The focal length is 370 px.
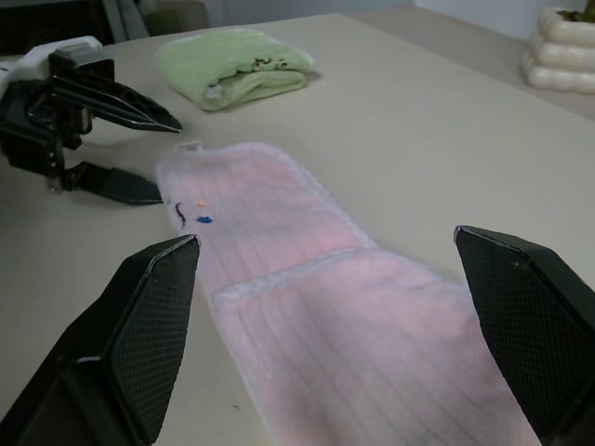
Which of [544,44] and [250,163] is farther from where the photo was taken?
[544,44]

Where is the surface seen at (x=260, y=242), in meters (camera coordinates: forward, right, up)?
(0.260, -0.022, -0.014)

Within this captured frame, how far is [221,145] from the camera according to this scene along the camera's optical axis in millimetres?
359

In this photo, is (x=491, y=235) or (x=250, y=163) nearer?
(x=491, y=235)

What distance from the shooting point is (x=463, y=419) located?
173mm

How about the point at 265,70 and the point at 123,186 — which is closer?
the point at 123,186

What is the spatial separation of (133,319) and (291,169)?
0.273 meters

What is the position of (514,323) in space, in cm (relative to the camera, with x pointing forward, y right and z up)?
(7.5, 4.6, -2.1)

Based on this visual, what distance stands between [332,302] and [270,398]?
6.7cm

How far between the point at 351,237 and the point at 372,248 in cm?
1.7

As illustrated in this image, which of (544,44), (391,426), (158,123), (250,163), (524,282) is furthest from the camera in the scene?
(544,44)

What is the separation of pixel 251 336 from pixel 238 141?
0.707 ft

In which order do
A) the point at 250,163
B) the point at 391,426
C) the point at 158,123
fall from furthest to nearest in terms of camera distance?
the point at 250,163 > the point at 158,123 > the point at 391,426

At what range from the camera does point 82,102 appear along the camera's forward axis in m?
0.236

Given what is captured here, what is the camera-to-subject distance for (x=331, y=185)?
12.26 inches

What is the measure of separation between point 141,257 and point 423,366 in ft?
0.557

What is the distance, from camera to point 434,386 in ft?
0.608

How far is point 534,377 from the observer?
0.069m

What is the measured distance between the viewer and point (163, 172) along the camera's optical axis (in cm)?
32.1

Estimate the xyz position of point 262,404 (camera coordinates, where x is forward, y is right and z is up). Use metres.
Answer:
(0.181, -0.015, -0.090)

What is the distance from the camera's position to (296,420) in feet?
0.576

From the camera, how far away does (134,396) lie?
0.061 meters

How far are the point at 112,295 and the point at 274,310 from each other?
0.160 m
